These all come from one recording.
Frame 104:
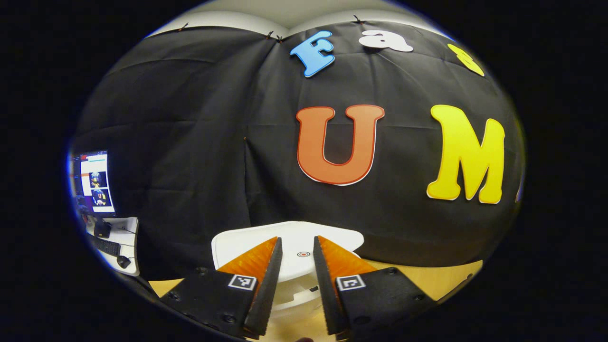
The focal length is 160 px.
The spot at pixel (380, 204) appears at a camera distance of 15 in.
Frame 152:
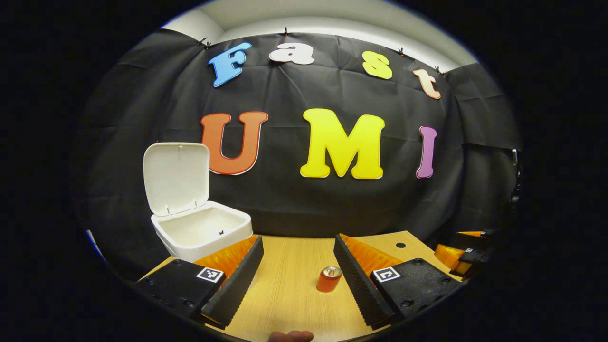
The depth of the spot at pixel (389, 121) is 22 in.
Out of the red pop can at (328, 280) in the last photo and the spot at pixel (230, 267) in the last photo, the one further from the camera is the red pop can at (328, 280) in the last photo.
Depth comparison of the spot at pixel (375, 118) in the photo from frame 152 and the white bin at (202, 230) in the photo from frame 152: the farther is the spot at pixel (375, 118) in the photo from frame 152.
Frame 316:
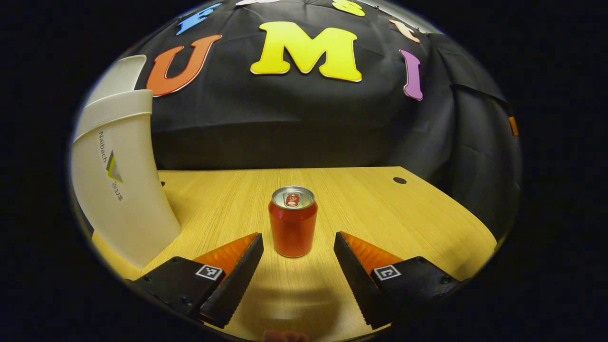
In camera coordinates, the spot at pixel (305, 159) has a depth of 20 in.
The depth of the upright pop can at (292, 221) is 7 in.
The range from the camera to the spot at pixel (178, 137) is 14 in.
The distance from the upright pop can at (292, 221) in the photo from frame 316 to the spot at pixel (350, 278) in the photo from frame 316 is 4 in.
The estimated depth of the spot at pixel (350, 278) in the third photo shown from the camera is 3 in.
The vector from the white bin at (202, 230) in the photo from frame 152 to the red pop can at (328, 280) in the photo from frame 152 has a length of 15 in.
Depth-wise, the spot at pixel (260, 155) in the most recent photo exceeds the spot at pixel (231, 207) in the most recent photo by 6 in.
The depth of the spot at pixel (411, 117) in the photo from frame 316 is 19 in.
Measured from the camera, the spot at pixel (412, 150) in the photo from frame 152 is 22 in away.
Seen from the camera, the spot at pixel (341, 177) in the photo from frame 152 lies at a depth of 23 in.
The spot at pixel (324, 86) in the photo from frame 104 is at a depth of 19 in.
